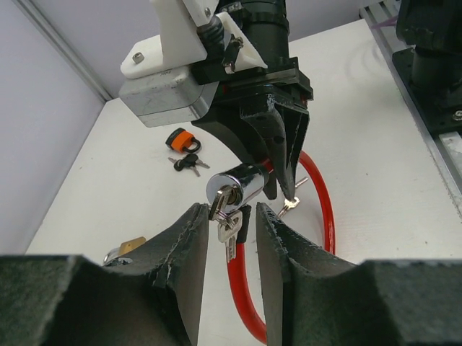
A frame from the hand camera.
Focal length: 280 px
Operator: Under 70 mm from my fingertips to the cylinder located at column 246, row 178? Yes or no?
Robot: yes
